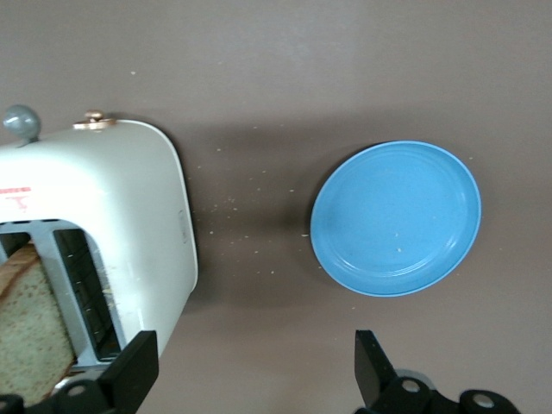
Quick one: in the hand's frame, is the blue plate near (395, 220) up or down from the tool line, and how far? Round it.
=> The gripper should go 3 centimetres up.
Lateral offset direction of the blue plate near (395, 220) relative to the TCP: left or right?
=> Right.
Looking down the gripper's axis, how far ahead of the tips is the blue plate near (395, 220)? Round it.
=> Close to 25 centimetres.
